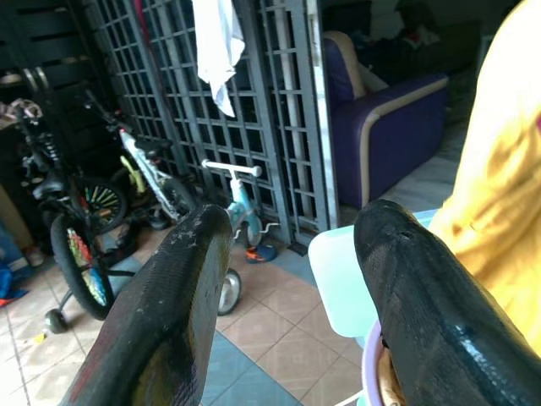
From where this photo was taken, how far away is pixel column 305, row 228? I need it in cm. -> about 147.6 cm
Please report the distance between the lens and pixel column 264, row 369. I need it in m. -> about 1.033 m
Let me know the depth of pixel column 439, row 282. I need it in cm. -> about 6.3 cm
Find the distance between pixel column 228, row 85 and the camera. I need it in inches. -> about 53.9 in
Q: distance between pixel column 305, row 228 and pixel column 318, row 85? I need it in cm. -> about 58.8 cm
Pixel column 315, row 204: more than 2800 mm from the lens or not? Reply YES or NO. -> NO
